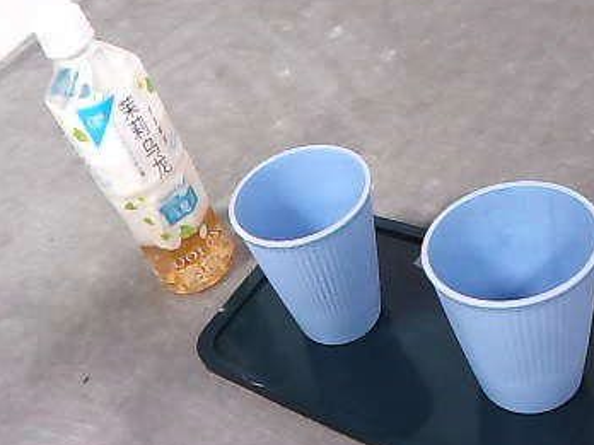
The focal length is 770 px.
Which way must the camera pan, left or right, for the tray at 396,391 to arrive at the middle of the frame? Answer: right
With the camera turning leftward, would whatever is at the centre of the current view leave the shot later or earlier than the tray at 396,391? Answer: later
